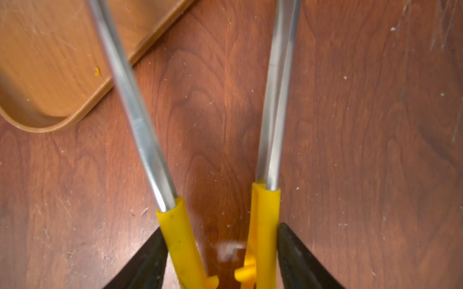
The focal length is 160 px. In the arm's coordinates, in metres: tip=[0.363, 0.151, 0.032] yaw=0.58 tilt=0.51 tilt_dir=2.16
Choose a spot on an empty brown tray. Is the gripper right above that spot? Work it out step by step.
Empty brown tray: pixel (50, 75)
Going straight down, the gripper lands at: (225, 220)
Gap right in the image ≈ -0.128 m
Gap up in the image ≈ 0.096 m
Image right, in the arm's axes = (cos(yaw), sin(yaw)) = (cos(0.58), sin(0.58)) = (0.836, 0.548)
Image up, in the arm's axes = (-sin(yaw), cos(yaw)) = (-0.548, 0.836)
Move = gap right · image right + gap up · image up = -0.128 · (0.836, 0.548) + 0.096 · (-0.548, 0.836) = (-0.160, 0.010) m
Target = tip + move = (0.363, 0.151) + (-0.160, 0.010) = (0.203, 0.161) m
Distance to move = √((-0.160)² + 0.010²) = 0.160 m
Lined up (within 0.02 m)? 0.160 ≥ 0.02, so no
